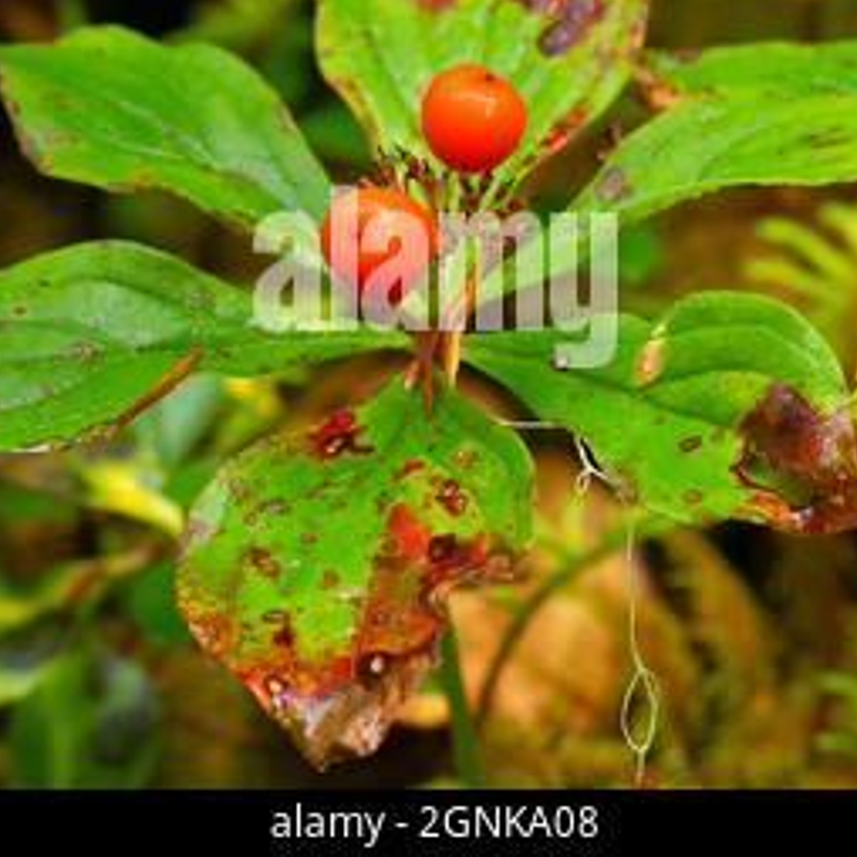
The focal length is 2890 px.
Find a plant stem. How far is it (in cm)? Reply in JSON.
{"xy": [460, 716], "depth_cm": 23.5}
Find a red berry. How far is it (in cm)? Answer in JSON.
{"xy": [379, 241], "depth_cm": 19.9}
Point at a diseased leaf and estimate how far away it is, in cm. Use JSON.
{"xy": [62, 345], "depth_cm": 21.0}
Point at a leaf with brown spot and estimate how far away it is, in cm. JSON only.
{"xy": [804, 123], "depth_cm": 21.9}
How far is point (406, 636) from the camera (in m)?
0.19
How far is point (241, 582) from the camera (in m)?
0.20
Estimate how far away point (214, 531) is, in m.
0.20
